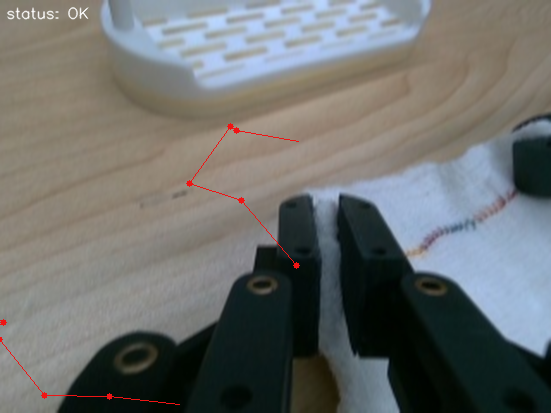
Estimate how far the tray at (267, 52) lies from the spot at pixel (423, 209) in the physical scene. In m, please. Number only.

0.098

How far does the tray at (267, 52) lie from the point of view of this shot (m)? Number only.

0.169

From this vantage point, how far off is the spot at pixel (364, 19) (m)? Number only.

0.201

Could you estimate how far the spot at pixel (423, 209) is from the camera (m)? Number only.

0.129

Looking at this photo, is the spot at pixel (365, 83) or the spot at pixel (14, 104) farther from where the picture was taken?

spot at pixel (365, 83)

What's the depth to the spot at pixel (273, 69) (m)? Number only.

0.160

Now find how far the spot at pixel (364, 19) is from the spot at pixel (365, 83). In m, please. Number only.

0.041

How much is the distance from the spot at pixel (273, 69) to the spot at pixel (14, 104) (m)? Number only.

0.103

